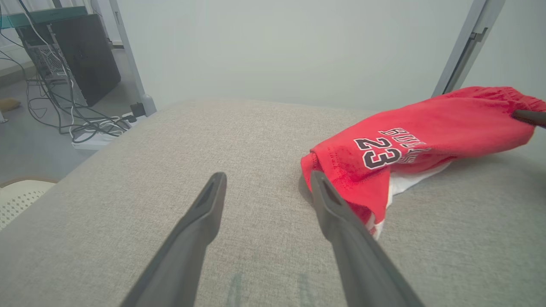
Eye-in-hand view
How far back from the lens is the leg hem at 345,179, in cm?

I'd estimate 19.3cm.

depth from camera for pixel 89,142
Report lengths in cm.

Approximately 93.3cm.

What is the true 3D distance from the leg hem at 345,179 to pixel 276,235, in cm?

About 8.0cm, straight-line.

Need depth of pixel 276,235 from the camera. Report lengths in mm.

About 177mm.

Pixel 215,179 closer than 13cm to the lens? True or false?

True

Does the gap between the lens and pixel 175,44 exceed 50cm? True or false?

True

